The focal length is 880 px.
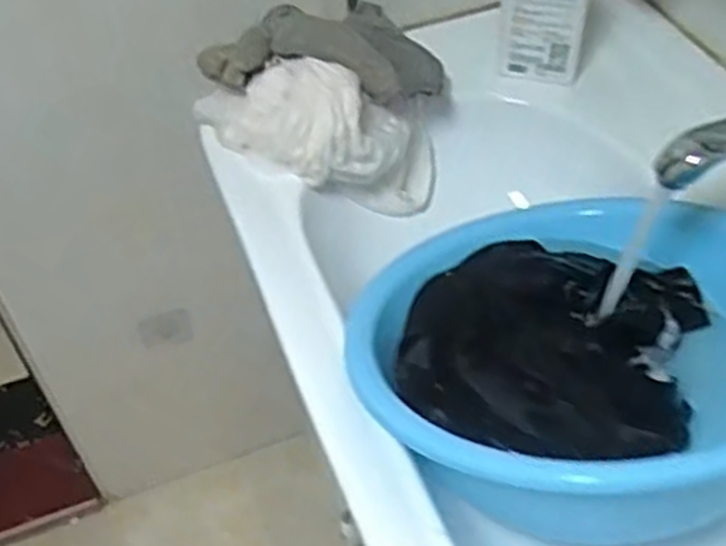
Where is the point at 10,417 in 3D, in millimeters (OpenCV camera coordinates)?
(-600, 247, 1498)

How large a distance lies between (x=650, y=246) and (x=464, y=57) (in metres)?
0.274

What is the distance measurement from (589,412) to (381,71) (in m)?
0.338

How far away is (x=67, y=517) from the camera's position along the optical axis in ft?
4.627

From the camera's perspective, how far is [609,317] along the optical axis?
2.326ft

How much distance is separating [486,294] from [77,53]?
0.512 metres

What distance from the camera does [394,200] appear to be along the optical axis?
0.842m

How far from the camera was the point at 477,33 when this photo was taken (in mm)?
880

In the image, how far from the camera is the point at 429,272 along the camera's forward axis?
0.736 m

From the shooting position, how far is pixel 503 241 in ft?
2.483

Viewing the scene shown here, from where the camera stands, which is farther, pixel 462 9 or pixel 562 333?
pixel 462 9

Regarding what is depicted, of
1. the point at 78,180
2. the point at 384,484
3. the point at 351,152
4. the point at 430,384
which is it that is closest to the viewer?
the point at 384,484

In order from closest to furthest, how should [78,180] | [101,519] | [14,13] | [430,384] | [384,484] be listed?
[384,484]
[430,384]
[14,13]
[78,180]
[101,519]

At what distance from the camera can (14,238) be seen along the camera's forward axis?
3.354ft

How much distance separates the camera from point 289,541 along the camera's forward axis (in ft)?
4.556

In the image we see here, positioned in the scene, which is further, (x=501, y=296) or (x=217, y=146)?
(x=217, y=146)

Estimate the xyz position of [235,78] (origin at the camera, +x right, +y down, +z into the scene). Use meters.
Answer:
(-0.113, -0.173, 0.782)

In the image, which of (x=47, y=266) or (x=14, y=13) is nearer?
(x=14, y=13)

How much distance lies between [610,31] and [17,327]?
30.63 inches

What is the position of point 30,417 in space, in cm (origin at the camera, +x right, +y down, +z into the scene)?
(-56.7, 24.7, 149.9)

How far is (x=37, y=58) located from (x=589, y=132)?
1.849ft

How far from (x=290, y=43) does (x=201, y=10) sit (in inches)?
8.43

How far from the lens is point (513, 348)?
65.3 centimetres
